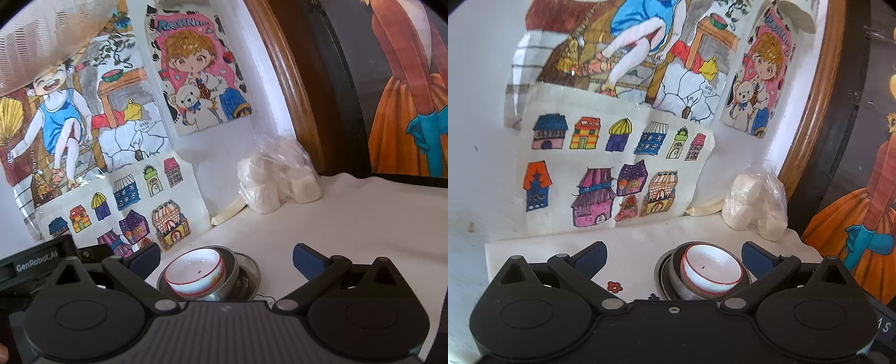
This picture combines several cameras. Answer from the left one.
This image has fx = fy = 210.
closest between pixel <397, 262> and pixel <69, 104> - Pixel <397, 262>.
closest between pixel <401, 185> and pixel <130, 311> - Pixel <130, 311>.
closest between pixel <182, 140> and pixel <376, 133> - Pixel <182, 140>.
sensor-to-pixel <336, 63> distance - 54.8 cm.
